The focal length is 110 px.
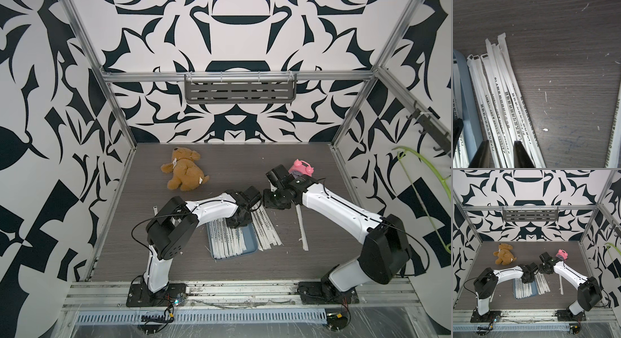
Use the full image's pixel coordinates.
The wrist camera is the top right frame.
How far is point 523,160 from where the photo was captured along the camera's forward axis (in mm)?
76

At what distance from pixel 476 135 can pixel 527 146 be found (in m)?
0.095

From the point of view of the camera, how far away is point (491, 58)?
7.27 inches

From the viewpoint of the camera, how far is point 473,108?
183 millimetres

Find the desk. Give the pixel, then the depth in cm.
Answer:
[557,24], 18.9 cm

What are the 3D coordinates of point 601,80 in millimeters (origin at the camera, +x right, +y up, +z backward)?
(92, 5, -206)

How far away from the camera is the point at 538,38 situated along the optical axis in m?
0.190

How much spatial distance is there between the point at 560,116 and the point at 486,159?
15.3 cm

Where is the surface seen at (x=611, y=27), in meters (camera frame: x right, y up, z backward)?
(0.100, 0.075, -0.195)

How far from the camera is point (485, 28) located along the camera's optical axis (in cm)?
18.1

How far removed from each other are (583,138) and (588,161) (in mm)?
39

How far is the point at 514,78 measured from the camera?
192 mm

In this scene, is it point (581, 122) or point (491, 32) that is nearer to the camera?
point (491, 32)

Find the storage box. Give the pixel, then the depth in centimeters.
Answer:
(470, 102), 17.7 centimeters

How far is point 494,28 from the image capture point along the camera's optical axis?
182 millimetres

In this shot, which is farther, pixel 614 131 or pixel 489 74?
pixel 614 131

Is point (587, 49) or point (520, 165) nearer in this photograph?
point (520, 165)

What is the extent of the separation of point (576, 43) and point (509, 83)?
0.120 metres

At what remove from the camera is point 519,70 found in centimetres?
19.5
